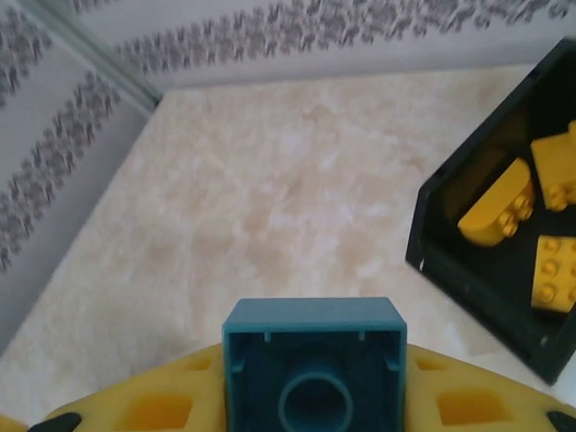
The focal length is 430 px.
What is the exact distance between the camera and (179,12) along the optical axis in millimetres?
547

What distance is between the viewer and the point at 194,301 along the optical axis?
18.30 inches

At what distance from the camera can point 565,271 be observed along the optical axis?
0.258 m

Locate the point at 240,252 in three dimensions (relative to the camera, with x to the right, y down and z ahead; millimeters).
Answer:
(-50, 39, 461)

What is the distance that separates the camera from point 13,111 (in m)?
0.657

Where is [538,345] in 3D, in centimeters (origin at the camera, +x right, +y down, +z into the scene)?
(13.8, 7.1, 23.1)

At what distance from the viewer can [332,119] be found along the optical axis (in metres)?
0.483

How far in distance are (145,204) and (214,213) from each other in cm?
15.0

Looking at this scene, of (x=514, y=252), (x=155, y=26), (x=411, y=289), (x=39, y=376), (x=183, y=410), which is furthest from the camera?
(x=155, y=26)

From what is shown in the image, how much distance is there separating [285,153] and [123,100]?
426 millimetres

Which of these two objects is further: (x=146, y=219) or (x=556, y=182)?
(x=146, y=219)

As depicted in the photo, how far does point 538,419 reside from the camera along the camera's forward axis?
0.200ft

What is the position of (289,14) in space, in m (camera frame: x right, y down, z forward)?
(0.002, -0.223, 0.468)

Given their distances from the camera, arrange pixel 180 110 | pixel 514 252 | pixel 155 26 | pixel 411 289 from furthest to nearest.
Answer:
pixel 180 110 > pixel 155 26 > pixel 411 289 > pixel 514 252

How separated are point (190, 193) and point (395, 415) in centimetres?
51.6

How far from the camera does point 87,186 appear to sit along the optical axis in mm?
752

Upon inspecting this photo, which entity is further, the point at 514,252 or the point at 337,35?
the point at 337,35

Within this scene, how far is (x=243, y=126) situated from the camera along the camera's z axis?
22.59 inches

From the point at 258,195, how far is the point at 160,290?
159 millimetres

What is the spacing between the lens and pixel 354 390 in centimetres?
7.9

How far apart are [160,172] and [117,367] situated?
10.88 inches

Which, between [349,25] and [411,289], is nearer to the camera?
[411,289]

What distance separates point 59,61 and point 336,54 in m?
0.472
